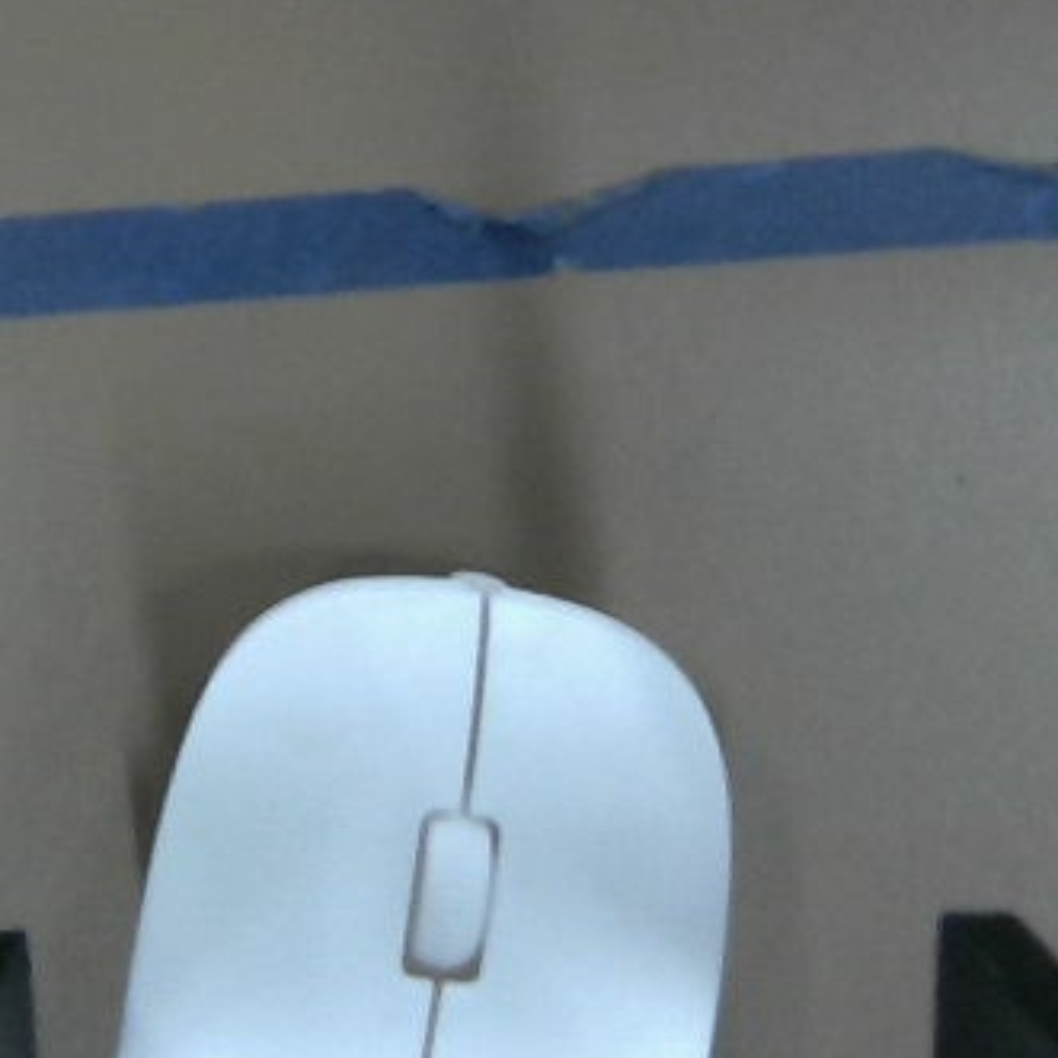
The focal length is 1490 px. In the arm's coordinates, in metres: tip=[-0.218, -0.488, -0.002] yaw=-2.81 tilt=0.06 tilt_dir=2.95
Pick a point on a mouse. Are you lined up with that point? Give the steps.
Mouse: at (423, 928)
Going straight down, the gripper lands at: (473, 953)
Gap right in the picture ≈ -0.007 m
Gap up in the picture ≈ 0.014 m
Picture right, in the arm's axes = (cos(yaw), sin(yaw)) = (cos(-2.81), sin(-2.81)) = (-0.946, -0.326)
Picture up, in the arm's axes = (-sin(yaw), cos(yaw)) = (0.326, -0.946)
Move = gap right × picture right + gap up × picture up = -0.007 × (-0.946, -0.326) + 0.014 × (0.326, -0.946) = (0.011, -0.011) m
Goal = tip + move = (-0.218, -0.488) + (0.011, -0.011) = (-0.207, -0.499) m
Length of the move = √(0.011² + (-0.011)²) = 0.016 m
Lined up (within 0.02 m)? 0.016 < 0.02, so yes
